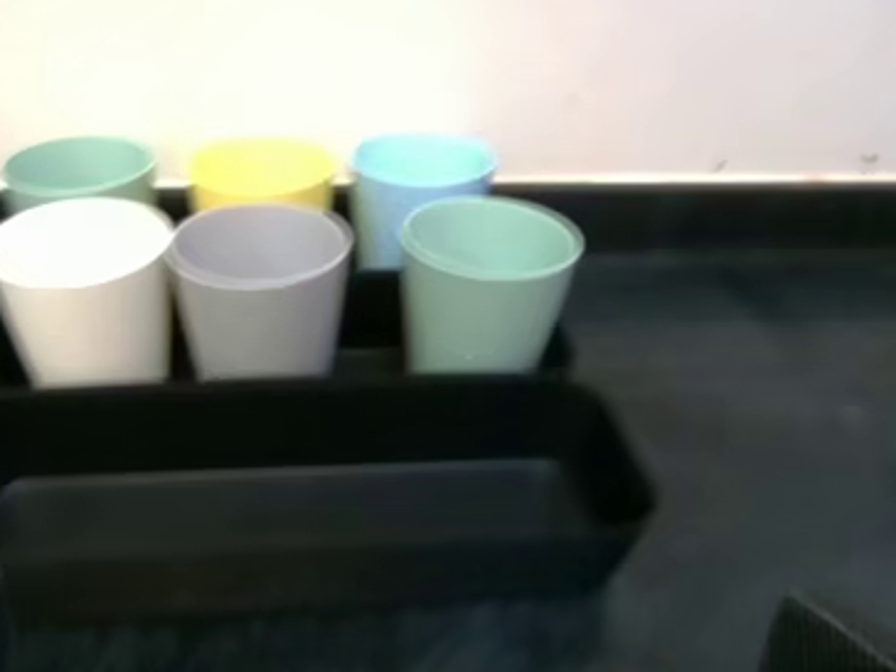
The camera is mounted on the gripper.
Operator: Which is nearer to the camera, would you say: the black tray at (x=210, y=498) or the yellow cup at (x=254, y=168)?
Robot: the black tray
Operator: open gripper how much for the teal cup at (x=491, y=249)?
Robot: about 0.068 m
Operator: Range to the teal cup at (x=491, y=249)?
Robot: about 0.365 m
